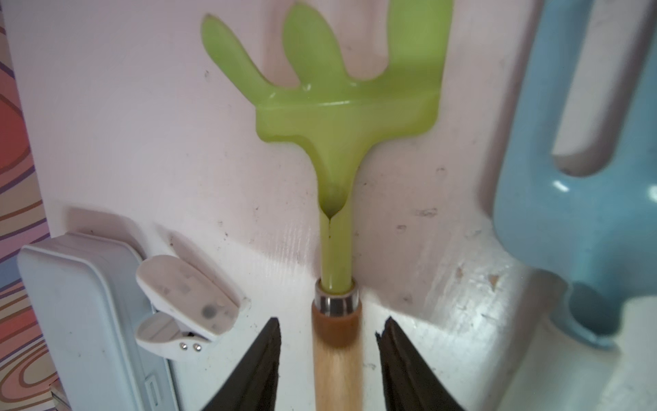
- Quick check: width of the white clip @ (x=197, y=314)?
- 4.9 centimeters
